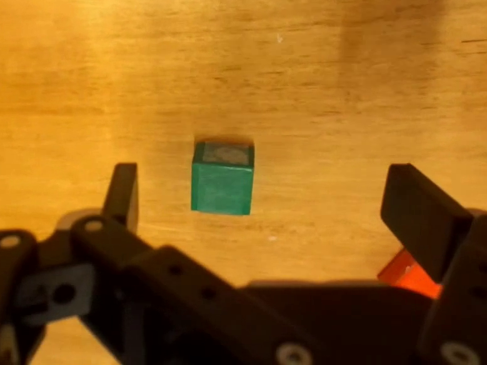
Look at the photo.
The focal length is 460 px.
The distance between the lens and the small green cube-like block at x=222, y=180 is 24.8 cm.
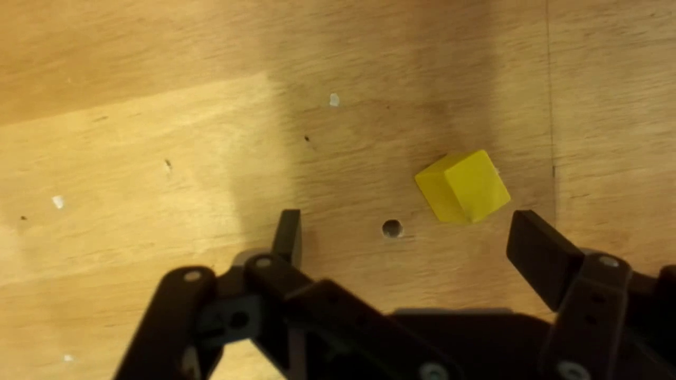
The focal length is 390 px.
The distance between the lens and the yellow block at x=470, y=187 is 16.6 cm.
